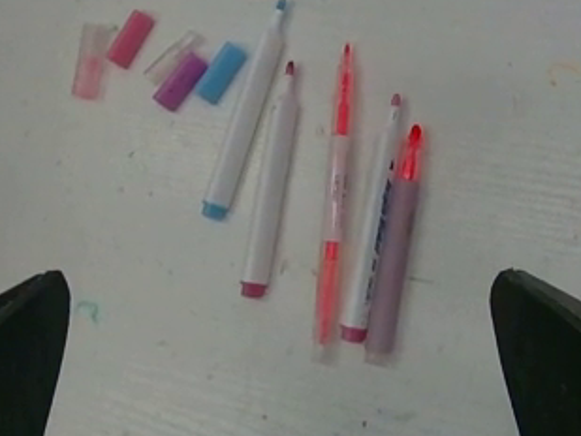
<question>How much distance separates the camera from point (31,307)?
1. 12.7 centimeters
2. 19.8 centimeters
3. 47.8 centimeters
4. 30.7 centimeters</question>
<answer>1.</answer>
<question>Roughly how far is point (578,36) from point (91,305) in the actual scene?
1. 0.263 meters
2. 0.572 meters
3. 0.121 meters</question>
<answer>1.</answer>
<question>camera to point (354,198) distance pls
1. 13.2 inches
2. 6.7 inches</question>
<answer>1.</answer>
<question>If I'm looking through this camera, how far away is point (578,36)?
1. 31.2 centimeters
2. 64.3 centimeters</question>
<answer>1.</answer>
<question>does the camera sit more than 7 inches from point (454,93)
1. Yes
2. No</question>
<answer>1.</answer>
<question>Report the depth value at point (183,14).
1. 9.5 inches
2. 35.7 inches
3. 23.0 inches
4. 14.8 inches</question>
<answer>4.</answer>
